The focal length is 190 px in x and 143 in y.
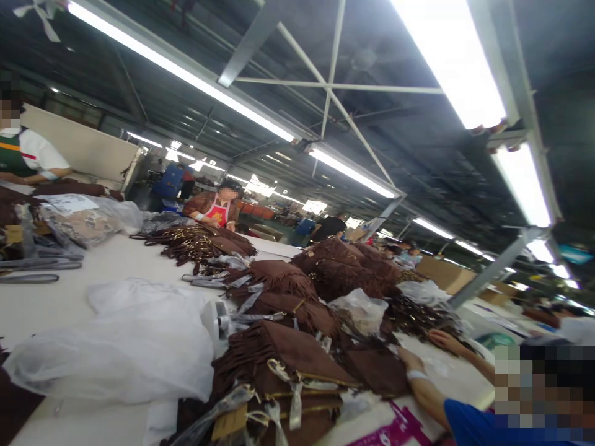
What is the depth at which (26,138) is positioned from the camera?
2.698 ft

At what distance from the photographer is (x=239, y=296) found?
29.86 inches

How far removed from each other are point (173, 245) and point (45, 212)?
56.7 cm

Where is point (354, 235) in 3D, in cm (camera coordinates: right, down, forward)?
(63.9, 19.3, 248.7)

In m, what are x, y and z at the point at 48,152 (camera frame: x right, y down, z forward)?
(-1.564, -0.597, 0.923)

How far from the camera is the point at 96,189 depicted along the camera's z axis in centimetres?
94.0

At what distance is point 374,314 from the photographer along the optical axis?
1.005 metres

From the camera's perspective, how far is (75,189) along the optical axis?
2.924ft

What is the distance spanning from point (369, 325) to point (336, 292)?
0.268 m

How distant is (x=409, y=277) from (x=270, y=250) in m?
1.373

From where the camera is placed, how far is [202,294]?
0.662 metres

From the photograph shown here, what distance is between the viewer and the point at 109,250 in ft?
2.267

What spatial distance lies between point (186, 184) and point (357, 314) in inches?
286.46

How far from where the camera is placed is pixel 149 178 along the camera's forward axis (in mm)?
6822

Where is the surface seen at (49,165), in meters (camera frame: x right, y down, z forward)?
(-1.613, -0.513, 0.960)

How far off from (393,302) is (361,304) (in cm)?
65.6

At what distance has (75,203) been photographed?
0.643 meters

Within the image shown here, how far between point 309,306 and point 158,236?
921mm
